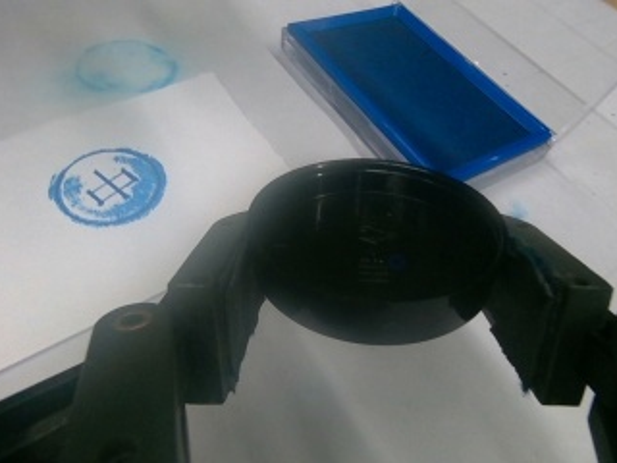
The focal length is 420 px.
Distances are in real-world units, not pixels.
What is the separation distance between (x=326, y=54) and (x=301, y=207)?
155mm

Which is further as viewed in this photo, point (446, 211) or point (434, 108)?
point (434, 108)

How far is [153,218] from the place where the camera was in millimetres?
171

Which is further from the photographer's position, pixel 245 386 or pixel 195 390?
pixel 245 386

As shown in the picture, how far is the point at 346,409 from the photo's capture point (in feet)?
0.451

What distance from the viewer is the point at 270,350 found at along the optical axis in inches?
5.75

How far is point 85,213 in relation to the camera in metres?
0.169

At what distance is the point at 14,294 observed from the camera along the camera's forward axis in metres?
0.148

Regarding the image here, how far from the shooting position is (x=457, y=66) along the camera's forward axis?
0.233m

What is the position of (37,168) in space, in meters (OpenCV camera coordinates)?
(-0.111, -0.026, 0.178)

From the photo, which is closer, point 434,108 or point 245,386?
point 245,386

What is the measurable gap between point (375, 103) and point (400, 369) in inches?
5.04

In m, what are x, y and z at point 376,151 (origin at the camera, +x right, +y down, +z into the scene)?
(0.034, -0.039, 0.203)

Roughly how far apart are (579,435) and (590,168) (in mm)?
147

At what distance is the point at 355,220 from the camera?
97mm

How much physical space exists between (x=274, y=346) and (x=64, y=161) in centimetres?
11.9

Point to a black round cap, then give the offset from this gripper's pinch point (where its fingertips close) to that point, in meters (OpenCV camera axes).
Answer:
(375, 251), offset (-0.002, -0.002, -0.022)

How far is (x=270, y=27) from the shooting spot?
25.8 centimetres
